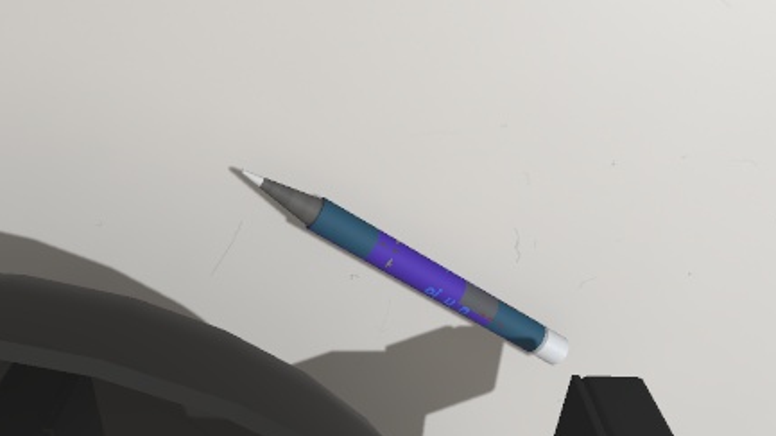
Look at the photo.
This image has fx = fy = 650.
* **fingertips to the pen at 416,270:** 1.3 inches.
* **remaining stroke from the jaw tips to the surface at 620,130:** 1.1 inches.
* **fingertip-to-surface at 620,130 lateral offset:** Right 2.3 inches.
